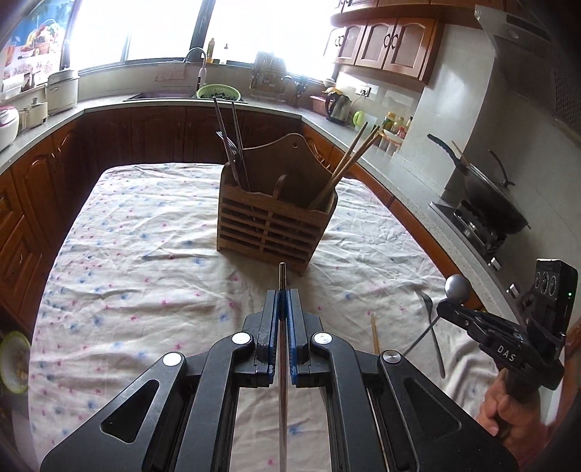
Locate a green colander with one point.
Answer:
(219,93)

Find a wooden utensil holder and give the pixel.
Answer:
[274,225]

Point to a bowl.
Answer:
(15, 359)

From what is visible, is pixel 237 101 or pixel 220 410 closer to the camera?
pixel 220 410

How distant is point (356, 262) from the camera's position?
1.292 ft

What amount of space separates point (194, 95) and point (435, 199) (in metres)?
1.567

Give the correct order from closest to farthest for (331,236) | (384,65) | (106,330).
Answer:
(106,330) < (331,236) < (384,65)

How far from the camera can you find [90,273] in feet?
0.767

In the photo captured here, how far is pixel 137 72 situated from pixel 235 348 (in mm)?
2020

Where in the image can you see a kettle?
(338, 105)

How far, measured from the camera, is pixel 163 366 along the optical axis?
0.178 ft

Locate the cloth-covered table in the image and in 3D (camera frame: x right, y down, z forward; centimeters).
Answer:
(145,254), at (-19.8, 2.4, 29.0)

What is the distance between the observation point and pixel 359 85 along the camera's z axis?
1469mm

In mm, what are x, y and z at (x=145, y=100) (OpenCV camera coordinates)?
(-782, -802, 945)

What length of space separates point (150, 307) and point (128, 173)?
0.376 m

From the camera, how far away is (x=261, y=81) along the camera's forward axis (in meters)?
1.359

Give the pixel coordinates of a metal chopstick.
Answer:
(282,283)

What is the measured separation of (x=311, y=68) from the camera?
162.6 centimetres

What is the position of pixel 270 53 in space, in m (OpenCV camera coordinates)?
(-0.067, -1.387, 1.265)

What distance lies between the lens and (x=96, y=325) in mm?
188

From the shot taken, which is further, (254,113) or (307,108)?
(307,108)

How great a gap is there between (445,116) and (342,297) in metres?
0.945

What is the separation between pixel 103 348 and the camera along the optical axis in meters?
0.173
